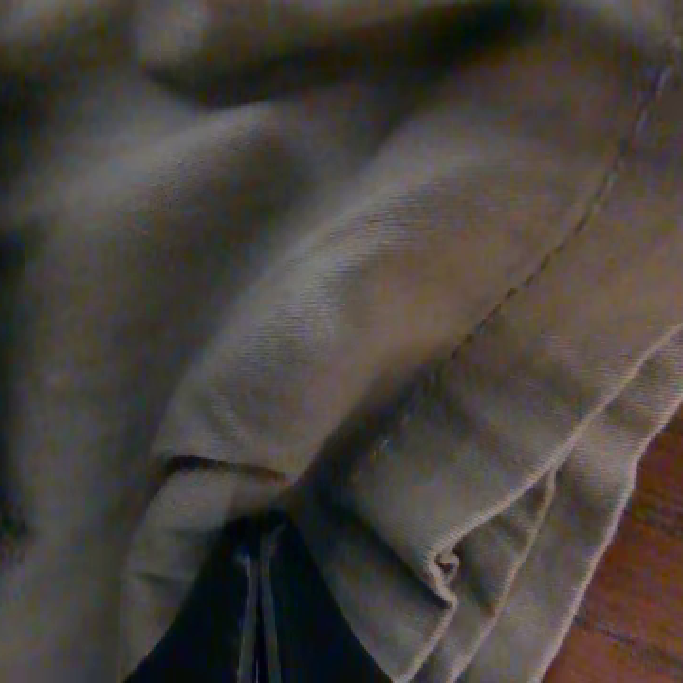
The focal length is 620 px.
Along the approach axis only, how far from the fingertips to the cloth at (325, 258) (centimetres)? About 1.3 centimetres, forward only.
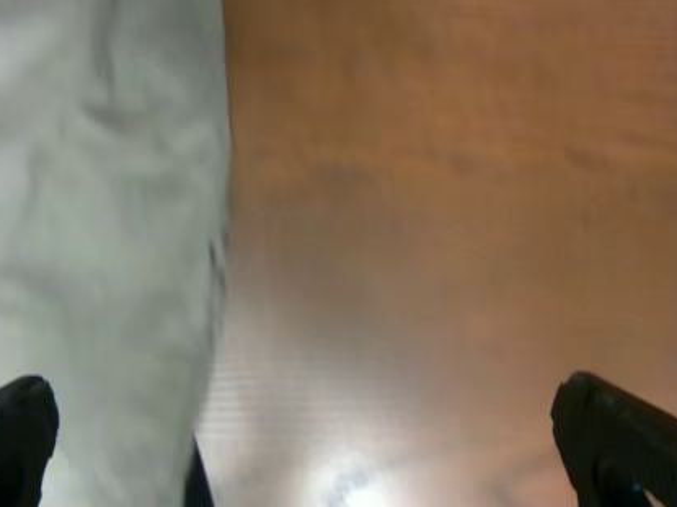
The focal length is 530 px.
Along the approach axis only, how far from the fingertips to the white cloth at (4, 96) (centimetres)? About 20.6 centimetres, forward only.
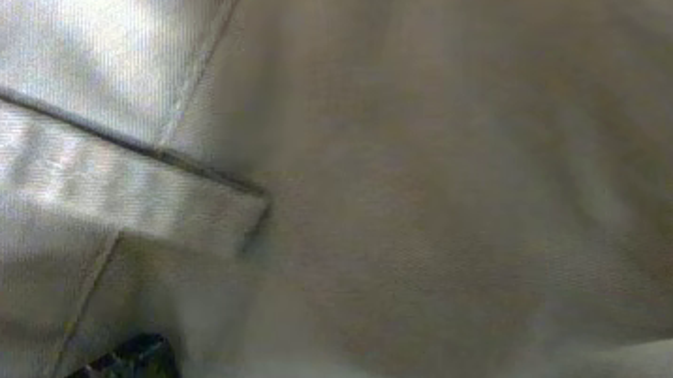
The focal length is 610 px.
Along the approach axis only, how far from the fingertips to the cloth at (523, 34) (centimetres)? About 2.6 centimetres, forward only.
